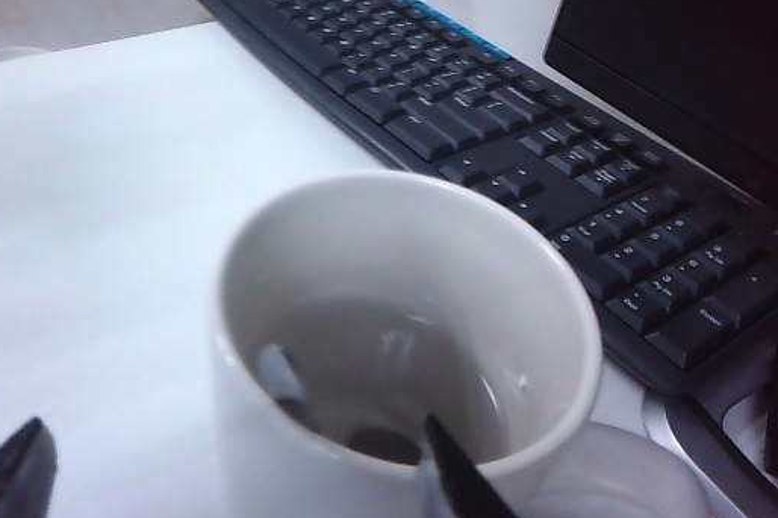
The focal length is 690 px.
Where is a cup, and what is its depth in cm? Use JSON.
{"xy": [412, 299], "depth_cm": 19.2}
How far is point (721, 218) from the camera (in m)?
0.328
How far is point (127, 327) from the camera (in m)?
0.287
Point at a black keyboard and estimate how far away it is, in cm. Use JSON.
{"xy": [672, 253], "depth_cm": 30.3}
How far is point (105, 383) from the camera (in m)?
0.265
